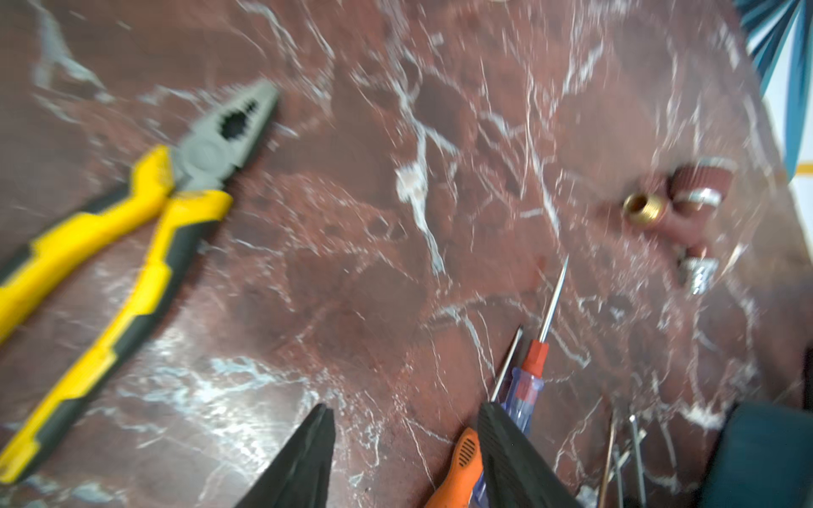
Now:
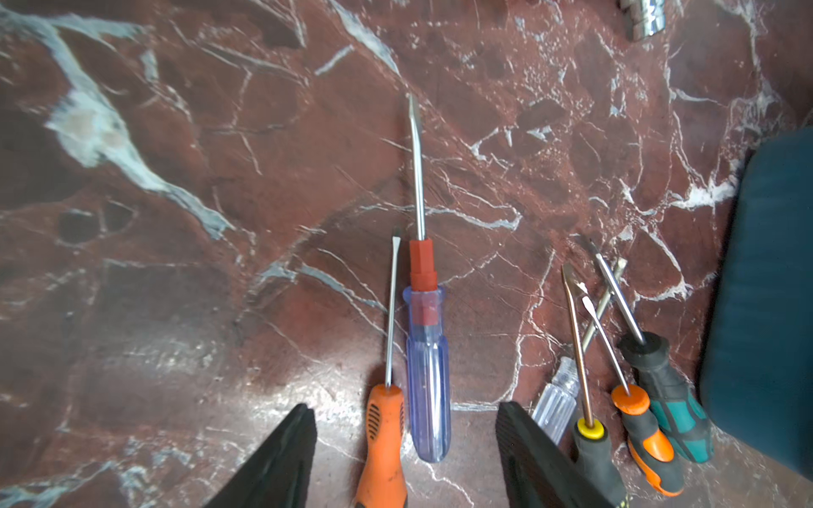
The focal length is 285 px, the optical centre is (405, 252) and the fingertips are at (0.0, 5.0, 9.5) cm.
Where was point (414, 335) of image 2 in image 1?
[511, 404]
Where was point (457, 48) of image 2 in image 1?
[590, 240]
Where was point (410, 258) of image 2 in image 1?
[530, 349]
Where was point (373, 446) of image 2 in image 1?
[459, 473]
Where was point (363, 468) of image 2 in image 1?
[434, 490]
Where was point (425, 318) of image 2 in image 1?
[525, 394]
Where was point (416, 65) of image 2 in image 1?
[568, 238]
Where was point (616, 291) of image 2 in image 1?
[636, 452]
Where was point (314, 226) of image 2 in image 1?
[482, 296]
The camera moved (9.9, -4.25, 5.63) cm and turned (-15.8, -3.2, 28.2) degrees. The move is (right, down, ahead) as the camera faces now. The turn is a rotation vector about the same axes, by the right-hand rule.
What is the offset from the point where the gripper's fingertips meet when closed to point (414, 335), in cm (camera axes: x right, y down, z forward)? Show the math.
Same point in image 1: (511, 404)
Lens distortion: small
With the camera's turn undone = (511, 404) rotated by (15.8, 3.2, -28.2) degrees = (559, 253)
Shift in x = 559 - 414 = 145 px
Pixels from centre = 559 - 405 = 154 px
Depth = (focal length · move right - pixels from centre · move ahead) / shift = (285 · 9.9 - 154 · 5.63) / 145 = (2821.5 - 867.02) / 145 = 1954.48 / 145 = 13.5 cm
Right of the camera ≈ 0.4 cm
Down from the camera ≈ 3.6 cm
From the fingertips = (right, down, depth) - fingertips = (0.4, 3.6, 13.5) - (0.0, 5.0, 9.5) = (0.4, -1.4, 4.0) cm
Between the fingers? no
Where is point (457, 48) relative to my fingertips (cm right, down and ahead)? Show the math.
Same point in image 1: (590, 240)
Lens distortion: small
With the camera's turn undone = (590, 240) rotated by (15.8, 3.2, -28.2) degrees = (581, 54)
Shift in x = 581 - 457 = 124 px
Pixels from centre = 581 - 405 = 176 px
Depth = (focal length · move right - pixels from centre · move ahead) / shift = (285 · 9.9 - 176 · 5.63) / 124 = (2821.5 - 990.88) / 124 = 1830.62 / 124 = 14.8 cm
Right of the camera ≈ 2.7 cm
Down from the camera ≈ -10.0 cm
From the fingertips = (right, down, depth) - fingertips = (2.7, -10.0, 14.8) - (0.0, 5.0, 9.5) = (2.7, -15.0, 5.3) cm
Between the fingers? no
